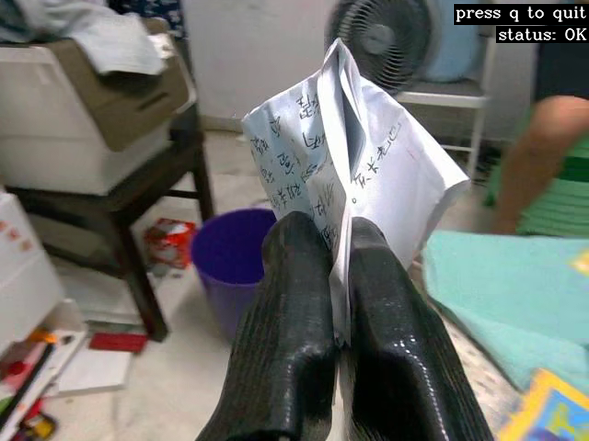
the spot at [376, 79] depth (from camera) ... 33.6 in
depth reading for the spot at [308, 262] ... 2.7 in
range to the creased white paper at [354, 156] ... 3.8 in
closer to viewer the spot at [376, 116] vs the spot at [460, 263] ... The spot at [376, 116]
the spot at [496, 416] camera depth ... 15.8 in
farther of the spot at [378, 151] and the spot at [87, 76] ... The spot at [87, 76]
